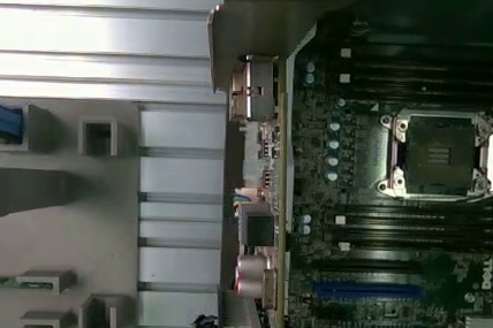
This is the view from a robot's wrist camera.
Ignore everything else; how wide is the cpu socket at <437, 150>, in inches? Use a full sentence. The real-world width of the cpu socket at <437, 150> is close to 3.3 in.
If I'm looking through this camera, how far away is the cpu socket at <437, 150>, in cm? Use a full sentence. In camera coordinates, the cpu socket at <437, 150> has a depth of 38.0 cm.
